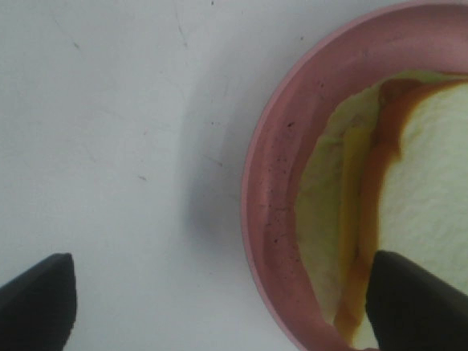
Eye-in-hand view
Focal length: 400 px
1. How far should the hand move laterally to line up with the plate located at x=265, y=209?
right 2.6 cm
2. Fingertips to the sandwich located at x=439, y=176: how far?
12.3 cm
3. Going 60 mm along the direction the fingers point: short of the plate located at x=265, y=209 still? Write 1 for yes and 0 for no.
1
